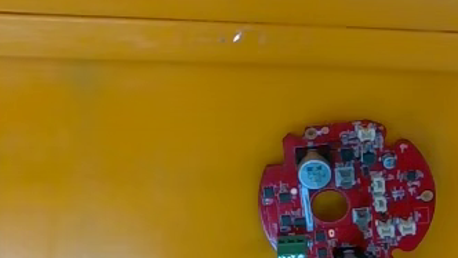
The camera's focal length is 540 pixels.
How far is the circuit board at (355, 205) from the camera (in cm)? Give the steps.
Real size: about 8.9 cm
Edge pixels: (272, 164), (421, 238)
Size in pixels = sqrt((421 - 272)^2 + (238 - 164)^2) = 166 px
Depth = focal length * real size / size in pixels = 540 * 8.9 / 166 = 29.0 cm
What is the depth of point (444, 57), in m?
0.201
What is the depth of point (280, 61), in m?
0.199
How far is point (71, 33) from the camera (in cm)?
19.2
